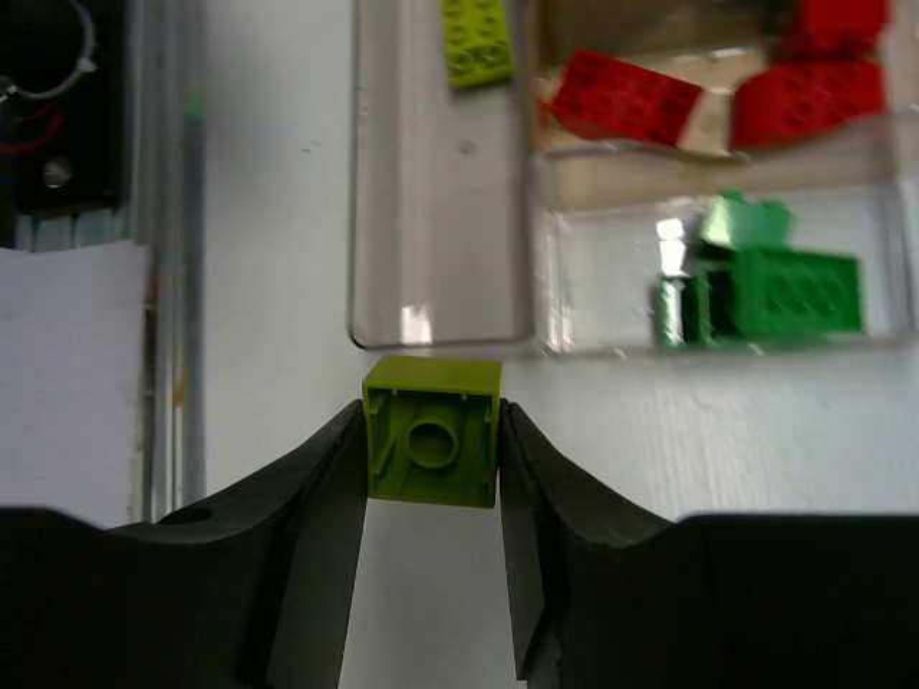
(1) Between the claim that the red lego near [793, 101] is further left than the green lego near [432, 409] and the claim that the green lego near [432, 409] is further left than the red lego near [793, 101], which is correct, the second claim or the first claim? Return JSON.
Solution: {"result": "the second claim"}
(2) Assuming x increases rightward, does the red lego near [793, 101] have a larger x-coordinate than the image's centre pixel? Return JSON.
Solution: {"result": "yes"}
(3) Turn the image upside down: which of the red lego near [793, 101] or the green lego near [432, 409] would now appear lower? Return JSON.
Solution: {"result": "the red lego"}
